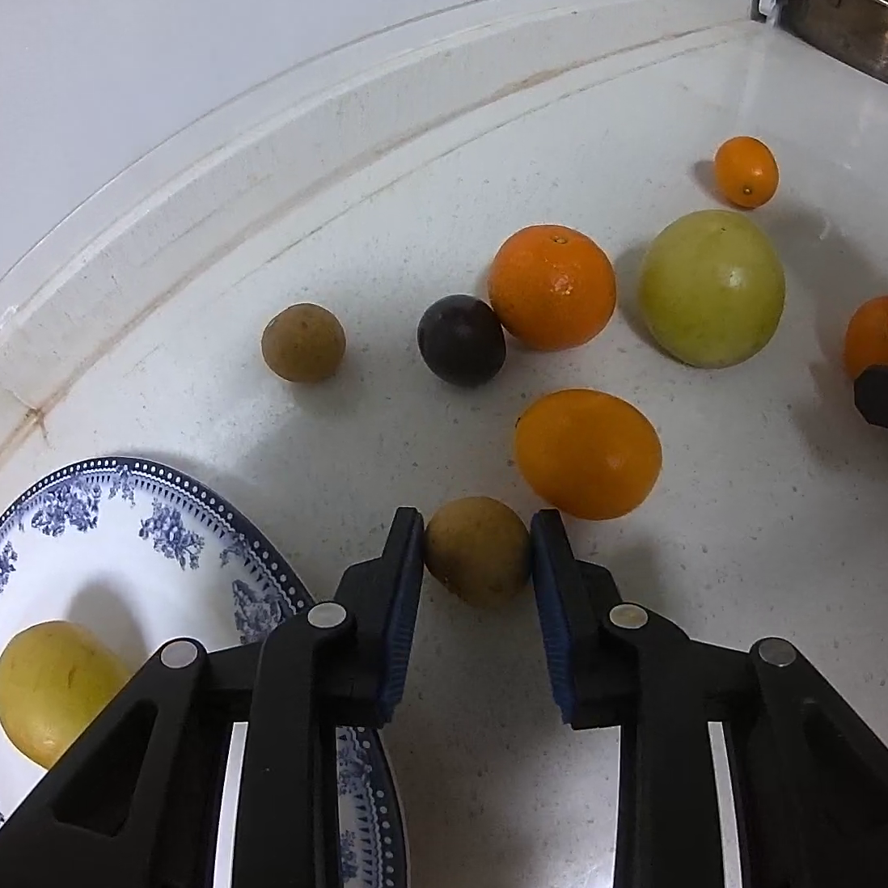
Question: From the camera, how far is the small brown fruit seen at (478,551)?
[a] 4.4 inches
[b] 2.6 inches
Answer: a

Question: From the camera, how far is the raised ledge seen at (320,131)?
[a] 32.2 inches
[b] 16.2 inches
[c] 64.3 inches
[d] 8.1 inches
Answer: d

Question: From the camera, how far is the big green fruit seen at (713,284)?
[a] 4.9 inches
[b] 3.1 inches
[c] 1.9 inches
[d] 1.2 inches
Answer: a

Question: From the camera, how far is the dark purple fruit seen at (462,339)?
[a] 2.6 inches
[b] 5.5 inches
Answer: b

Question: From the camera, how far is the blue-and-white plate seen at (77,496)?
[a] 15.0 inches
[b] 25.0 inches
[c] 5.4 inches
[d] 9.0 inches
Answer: c

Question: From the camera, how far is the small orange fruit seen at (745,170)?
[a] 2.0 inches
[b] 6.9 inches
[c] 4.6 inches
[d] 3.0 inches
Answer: b

